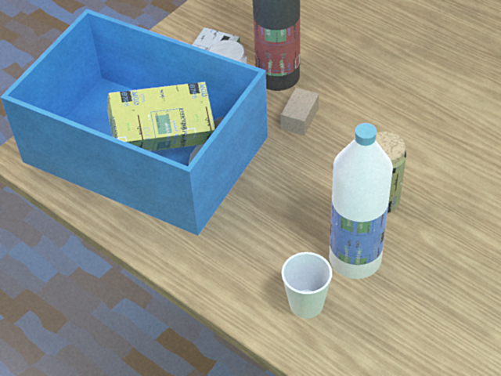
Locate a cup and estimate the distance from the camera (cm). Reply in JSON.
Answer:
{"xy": [306, 279], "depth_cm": 151.6}

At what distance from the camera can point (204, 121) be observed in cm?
163.5

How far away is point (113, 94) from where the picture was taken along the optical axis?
162.1 cm

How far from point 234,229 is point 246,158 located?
0.149 m

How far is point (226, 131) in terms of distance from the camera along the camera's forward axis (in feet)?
5.148

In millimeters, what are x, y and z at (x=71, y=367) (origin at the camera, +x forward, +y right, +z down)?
(2239, -428, 430)

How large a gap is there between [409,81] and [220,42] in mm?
383

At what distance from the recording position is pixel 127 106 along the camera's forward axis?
5.308 ft

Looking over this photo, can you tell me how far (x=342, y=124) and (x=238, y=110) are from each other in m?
0.273

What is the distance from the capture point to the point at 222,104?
174.5cm

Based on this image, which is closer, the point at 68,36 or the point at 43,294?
the point at 68,36

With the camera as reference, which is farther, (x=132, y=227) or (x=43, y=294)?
(x=43, y=294)

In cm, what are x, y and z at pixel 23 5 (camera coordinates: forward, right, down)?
(311.8, -75.5, -60.9)

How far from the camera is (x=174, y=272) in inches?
61.90

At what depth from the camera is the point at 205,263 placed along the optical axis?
1581mm

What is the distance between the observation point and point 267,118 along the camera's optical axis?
1.792 metres

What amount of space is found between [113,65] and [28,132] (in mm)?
256

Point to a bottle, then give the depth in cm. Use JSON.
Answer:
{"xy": [359, 205], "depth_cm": 140.1}

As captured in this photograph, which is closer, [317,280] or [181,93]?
[317,280]
